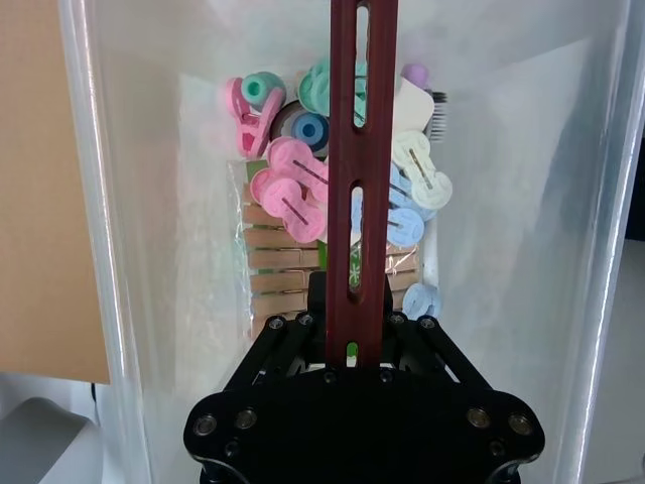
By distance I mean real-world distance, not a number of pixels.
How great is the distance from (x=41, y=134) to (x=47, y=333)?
0.22m

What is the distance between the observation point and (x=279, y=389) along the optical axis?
0.12 metres

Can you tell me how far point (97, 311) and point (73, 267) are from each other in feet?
0.17

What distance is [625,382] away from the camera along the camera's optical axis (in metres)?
1.06

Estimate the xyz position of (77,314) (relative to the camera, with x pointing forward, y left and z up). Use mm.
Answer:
(422, 262, -77)

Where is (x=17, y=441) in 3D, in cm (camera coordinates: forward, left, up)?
(44.9, 34.7, -22.7)

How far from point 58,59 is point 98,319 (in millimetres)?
256

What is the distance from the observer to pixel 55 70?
337 millimetres

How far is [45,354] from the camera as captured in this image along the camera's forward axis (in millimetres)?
441

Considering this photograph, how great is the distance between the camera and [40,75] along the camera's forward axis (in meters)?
0.34

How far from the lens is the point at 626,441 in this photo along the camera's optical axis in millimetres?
1096

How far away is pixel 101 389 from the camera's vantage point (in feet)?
2.06

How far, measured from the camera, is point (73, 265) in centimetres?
40.3

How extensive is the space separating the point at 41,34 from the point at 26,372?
363 millimetres

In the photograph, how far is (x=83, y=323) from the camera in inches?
16.78

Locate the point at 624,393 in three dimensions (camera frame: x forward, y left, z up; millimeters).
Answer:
(1065, -825, -411)
